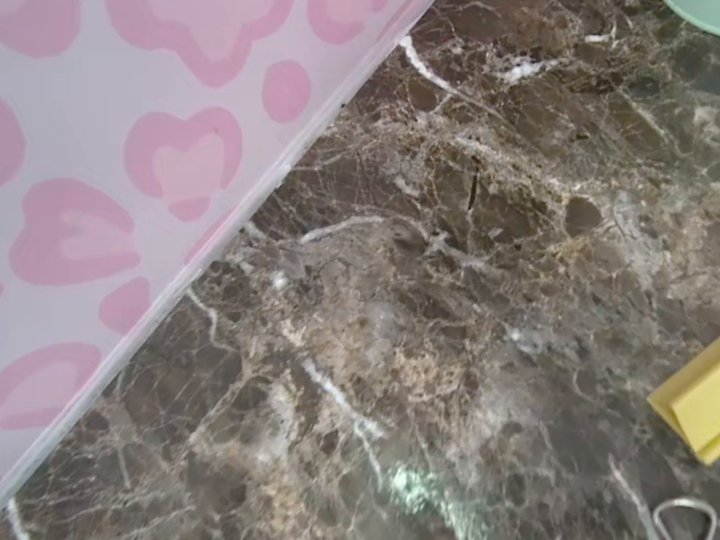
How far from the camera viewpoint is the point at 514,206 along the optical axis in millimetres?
211

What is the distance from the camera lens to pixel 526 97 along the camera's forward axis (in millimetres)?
228

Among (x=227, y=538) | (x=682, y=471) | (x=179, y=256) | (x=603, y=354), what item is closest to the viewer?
(x=682, y=471)

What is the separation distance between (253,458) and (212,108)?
0.171 m

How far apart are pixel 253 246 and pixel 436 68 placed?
124 millimetres

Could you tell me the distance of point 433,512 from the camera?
18.0 cm

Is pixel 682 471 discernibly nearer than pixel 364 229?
Yes

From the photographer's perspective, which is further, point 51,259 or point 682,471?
point 51,259

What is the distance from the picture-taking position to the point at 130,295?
0.293 metres

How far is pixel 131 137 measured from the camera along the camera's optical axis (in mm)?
266

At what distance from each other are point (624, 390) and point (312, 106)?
22.0cm

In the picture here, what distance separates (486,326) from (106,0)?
204 millimetres

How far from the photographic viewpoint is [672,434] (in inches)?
6.28

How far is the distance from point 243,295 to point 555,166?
0.509 ft

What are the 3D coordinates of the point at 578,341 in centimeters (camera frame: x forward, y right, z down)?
(18.2, 8.7, 2.7)

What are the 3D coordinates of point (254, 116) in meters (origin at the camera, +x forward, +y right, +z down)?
(0.290, -0.055, -0.079)

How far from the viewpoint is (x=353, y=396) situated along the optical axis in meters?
0.207

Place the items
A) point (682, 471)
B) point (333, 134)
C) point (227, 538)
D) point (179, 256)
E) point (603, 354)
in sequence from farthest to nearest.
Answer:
point (179, 256) > point (333, 134) > point (227, 538) > point (603, 354) > point (682, 471)

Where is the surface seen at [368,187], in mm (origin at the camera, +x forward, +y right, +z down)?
(241, 6, -37)

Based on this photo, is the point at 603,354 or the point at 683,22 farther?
the point at 683,22

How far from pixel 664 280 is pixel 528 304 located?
5.5 centimetres

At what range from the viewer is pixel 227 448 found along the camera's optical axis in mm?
219

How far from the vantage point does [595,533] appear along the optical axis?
0.518 feet
